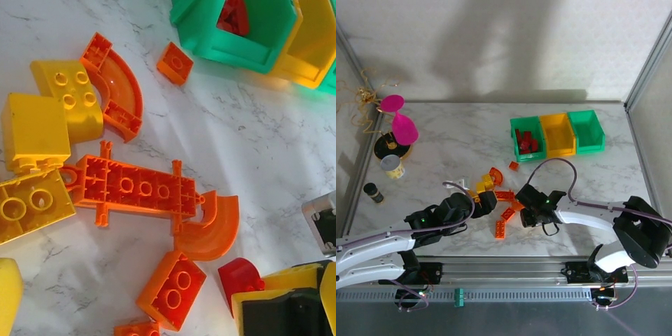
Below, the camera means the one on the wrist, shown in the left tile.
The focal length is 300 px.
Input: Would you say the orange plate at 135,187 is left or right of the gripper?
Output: left
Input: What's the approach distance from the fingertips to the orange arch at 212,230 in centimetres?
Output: 14.1 cm
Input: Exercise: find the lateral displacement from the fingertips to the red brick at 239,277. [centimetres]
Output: right by 6.1 cm
